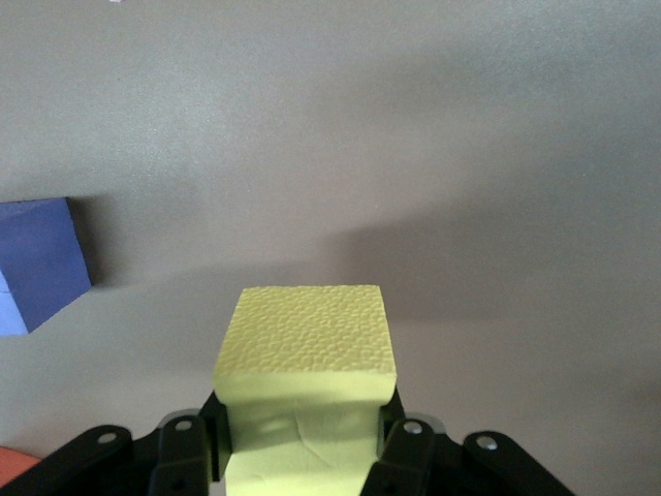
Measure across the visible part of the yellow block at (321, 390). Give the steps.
Actual span ≈ 5.7 cm
Edge pixels: (215, 390), (392, 390)
Span in pixels = 392 - 215 = 177 px
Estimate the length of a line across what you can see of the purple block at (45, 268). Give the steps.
Actual span ≈ 6.9 cm
Edge pixels: (45, 199), (45, 319)
Span in pixels = 319 - 199 = 120 px
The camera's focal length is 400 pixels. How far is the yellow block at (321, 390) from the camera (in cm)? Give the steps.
Depth = focal length × actual span / span in pixels = 400 × 5.7 / 177 = 12.9 cm
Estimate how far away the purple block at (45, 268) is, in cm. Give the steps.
Depth = focal length × actual span / span in pixels = 400 × 6.9 / 120 = 23.0 cm
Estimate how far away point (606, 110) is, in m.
0.219
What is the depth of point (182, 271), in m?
0.261
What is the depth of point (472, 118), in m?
0.223
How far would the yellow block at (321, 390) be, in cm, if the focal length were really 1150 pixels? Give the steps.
Depth = focal length × actual span / span in pixels = 1150 × 5.7 / 177 = 37.0 cm
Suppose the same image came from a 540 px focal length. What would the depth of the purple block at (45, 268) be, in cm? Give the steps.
Depth = focal length × actual span / span in pixels = 540 × 6.9 / 120 = 31.1 cm
